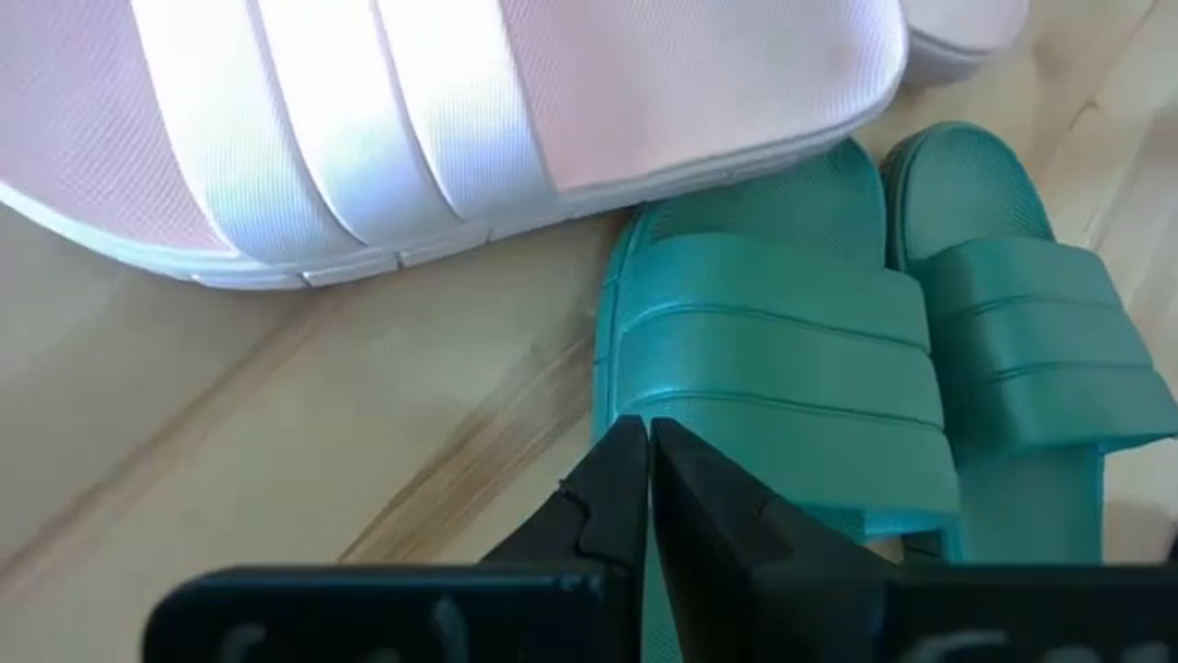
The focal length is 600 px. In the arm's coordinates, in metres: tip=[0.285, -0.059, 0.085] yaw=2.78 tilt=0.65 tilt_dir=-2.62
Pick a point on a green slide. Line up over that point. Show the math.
Green slide: at (773, 350)
Spot straight below the gripper: (509, 433)
Error right in the image: about 0.057 m
Error up in the image: about 0.023 m
Image right, in the arm's axes = (cos(yaw), sin(yaw)) = (cos(2.78), sin(2.78)) = (-0.935, 0.354)
Image up, in the arm's axes = (-sin(yaw), cos(yaw)) = (-0.354, -0.935)
Move = error right * image right + error up * image up = 0.057 * (-0.935, 0.354) + 0.023 * (-0.354, -0.935) = (-0.061, -0.001) m
Goal = tip + move = (0.285, -0.059) + (-0.061, -0.001) = (0.224, -0.060) m
Length of the move = sqrt((-0.061)^2 + (-0.001)^2) = 0.061 m
Lined up to begin with (within 0.02 m)? 0.061 >= 0.02, so no
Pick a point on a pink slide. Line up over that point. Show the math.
Pink slide: at (461, 111)
Spot straight below the gripper: (509, 433)
Error right in the image: about -0.032 m
Error up in the image: about 0.069 m
Image right, in the arm's axes = (cos(yaw), sin(yaw)) = (cos(2.78), sin(2.78)) = (-0.935, 0.354)
Image up, in the arm's axes = (-sin(yaw), cos(yaw)) = (-0.354, -0.935)
Move = error right * image right + error up * image up = -0.032 * (-0.935, 0.354) + 0.069 * (-0.354, -0.935) = (0.005, -0.076) m
Goal = tip + move = (0.285, -0.059) + (0.005, -0.076) = (0.290, -0.135) m
Length of the move = sqrt(0.005^2 + (-0.076)^2) = 0.076 m
Lined up to begin with (within 0.02 m)? 0.076 >= 0.02, so no
